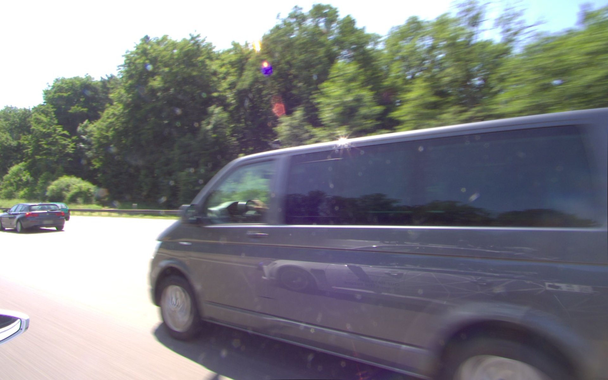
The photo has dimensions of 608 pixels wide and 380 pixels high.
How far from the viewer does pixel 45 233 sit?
14.2m

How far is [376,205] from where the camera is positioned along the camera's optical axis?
2162 mm

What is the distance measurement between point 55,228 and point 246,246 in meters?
19.4

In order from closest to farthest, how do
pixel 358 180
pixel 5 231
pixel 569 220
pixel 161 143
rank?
pixel 569 220, pixel 358 180, pixel 5 231, pixel 161 143

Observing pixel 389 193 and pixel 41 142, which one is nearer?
pixel 389 193

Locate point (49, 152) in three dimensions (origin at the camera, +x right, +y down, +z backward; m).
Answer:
(-46.86, -7.71, -57.13)

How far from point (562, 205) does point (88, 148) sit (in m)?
70.1

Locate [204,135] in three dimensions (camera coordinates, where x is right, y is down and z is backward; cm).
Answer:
(-1336, -776, -4144)

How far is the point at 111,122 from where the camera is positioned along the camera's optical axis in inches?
1893

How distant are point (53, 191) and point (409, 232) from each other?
207 feet

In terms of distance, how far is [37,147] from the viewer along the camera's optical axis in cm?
5803

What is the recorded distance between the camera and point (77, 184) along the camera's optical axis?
160 ft

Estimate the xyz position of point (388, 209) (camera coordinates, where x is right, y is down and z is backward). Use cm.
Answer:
(57, 9, -210)

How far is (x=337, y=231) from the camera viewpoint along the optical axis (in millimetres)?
2297

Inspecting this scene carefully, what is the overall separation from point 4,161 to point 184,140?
54.1m

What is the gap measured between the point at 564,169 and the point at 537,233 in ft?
1.16

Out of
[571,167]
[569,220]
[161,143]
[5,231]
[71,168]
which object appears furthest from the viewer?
[71,168]

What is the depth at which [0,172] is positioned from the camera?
6558 cm

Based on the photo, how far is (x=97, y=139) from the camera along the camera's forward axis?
172 ft

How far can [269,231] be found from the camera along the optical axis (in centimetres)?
259

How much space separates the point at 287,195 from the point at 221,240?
85 cm

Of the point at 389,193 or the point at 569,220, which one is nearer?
the point at 569,220

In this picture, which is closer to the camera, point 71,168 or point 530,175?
point 530,175
